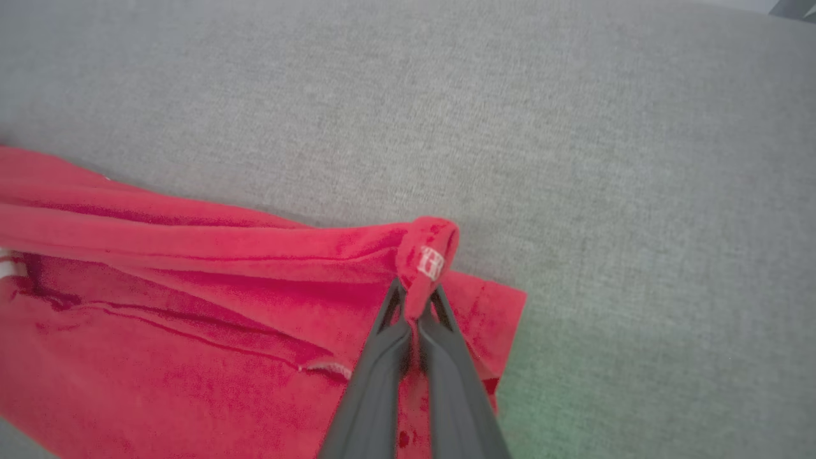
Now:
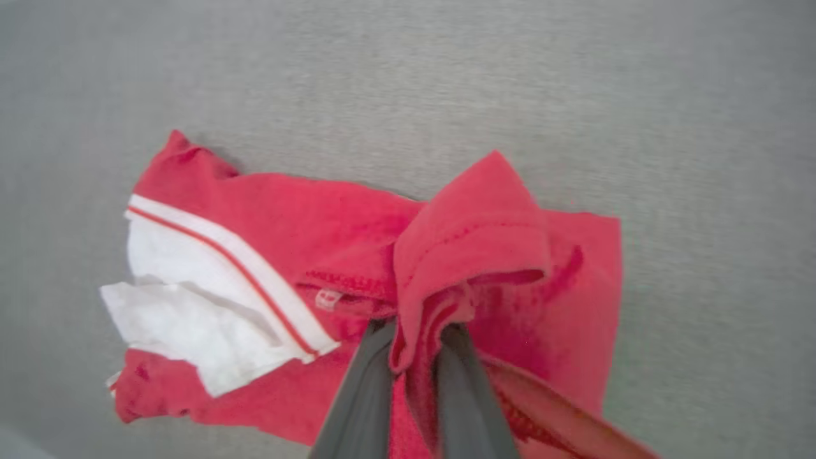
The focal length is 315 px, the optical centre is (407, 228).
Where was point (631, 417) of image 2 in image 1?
out of view
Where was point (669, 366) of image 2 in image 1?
out of view
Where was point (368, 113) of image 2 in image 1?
[423, 138]
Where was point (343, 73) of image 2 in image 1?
[398, 86]
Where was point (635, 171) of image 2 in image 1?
[756, 263]
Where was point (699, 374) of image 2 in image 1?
out of view
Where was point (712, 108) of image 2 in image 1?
out of view
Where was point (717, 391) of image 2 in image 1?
out of view
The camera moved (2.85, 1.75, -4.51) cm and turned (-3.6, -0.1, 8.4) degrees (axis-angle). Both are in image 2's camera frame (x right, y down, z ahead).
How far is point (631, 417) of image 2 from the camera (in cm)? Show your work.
Same point in image 1: out of view, so can't triangulate
Estimated depth ≈ 15.9 cm
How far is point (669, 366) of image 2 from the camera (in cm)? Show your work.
Same point in image 1: out of view, so can't triangulate
Estimated depth ≈ 16.1 cm
